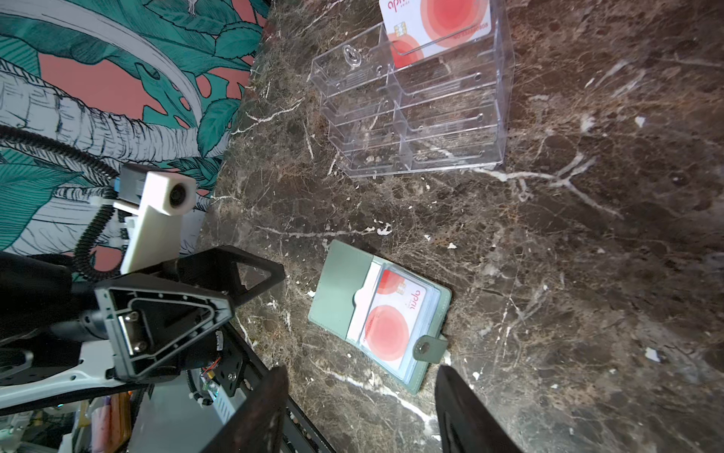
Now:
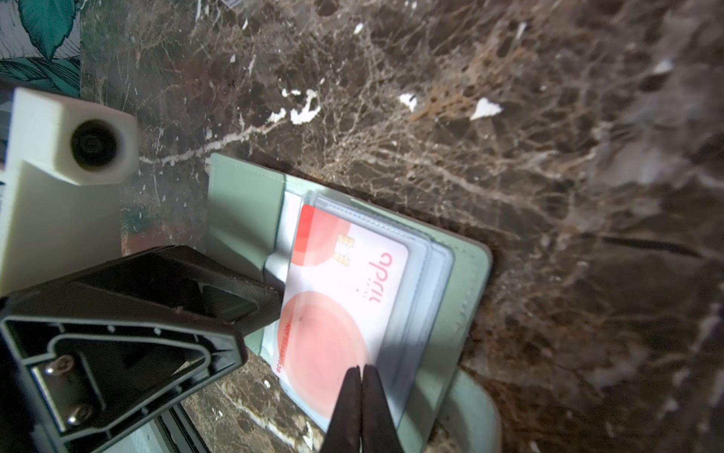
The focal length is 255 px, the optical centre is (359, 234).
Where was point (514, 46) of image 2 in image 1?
[460, 230]
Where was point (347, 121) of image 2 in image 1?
[403, 239]
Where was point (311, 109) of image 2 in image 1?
[387, 230]
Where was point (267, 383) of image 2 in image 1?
[349, 355]
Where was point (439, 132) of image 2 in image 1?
[437, 250]
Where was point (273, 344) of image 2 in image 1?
[359, 331]
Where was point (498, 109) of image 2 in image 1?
[455, 247]
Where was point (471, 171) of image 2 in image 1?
[447, 265]
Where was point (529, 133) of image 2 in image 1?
[464, 256]
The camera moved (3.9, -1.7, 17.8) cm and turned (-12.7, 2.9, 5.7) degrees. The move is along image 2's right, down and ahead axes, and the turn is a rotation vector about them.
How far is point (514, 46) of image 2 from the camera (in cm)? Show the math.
In image 1: (460, 230)
Lens distortion: small, but non-square pixels can throw off triangulation
Depth by eye ≈ 7.7 cm
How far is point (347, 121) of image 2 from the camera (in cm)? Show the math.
In image 1: (403, 239)
Lens distortion: small, but non-square pixels can throw off triangulation
Depth by eye ≈ 11.4 cm
